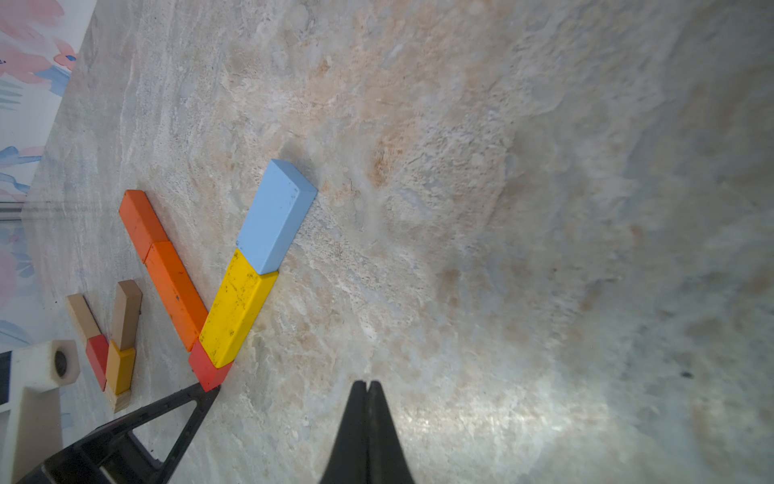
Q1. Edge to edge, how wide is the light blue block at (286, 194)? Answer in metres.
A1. 0.033

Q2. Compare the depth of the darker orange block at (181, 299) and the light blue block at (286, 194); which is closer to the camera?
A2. light blue block

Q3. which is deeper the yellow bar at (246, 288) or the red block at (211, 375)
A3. red block

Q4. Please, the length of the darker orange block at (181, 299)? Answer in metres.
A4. 0.087

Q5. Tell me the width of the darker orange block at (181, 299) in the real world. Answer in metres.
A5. 0.030

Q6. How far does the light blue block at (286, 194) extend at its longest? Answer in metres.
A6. 0.063

